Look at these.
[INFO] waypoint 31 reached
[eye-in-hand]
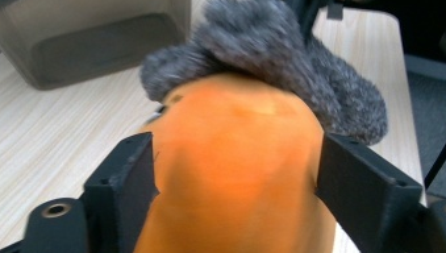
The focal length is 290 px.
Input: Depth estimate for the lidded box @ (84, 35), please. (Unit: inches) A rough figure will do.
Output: 11 inches.
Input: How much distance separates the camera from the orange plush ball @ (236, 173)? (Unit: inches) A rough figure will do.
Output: 4 inches.
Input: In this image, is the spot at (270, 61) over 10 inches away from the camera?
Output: Nope.
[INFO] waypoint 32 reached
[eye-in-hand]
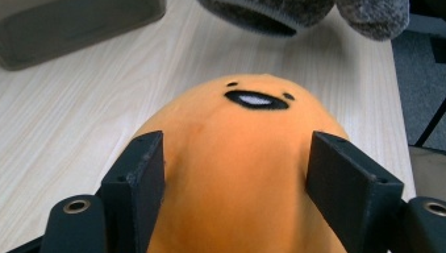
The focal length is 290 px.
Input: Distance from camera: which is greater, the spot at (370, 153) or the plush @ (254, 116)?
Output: The spot at (370, 153).
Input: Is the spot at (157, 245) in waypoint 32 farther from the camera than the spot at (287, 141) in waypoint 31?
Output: Nope.
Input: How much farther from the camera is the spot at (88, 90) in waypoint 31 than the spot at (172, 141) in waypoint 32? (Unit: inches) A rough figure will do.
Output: 8 inches.
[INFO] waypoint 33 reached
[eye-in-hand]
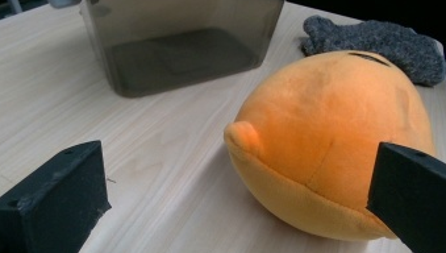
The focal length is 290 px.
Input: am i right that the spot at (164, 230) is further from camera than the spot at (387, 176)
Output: Yep.
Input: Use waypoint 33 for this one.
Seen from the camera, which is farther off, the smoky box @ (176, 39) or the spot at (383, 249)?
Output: The smoky box @ (176, 39).
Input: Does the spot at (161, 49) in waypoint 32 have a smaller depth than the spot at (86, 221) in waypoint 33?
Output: Nope.
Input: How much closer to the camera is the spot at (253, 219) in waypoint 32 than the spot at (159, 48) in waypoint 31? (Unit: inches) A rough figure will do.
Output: 10 inches.
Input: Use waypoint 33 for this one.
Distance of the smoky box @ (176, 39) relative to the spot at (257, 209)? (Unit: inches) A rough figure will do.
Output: 7 inches.
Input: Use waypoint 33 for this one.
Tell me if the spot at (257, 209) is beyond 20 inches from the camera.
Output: Nope.
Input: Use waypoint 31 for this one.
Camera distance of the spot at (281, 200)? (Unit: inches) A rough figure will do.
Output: 4 inches.
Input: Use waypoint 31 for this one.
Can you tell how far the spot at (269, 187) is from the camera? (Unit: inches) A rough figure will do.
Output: 4 inches.
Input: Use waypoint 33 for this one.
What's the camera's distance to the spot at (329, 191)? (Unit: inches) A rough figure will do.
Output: 6 inches.
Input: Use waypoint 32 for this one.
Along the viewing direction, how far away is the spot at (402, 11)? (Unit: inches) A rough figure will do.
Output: 8 inches.
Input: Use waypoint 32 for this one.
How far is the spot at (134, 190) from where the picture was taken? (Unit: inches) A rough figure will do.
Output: 3 inches.
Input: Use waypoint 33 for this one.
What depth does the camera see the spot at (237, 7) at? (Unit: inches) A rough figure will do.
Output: 11 inches.
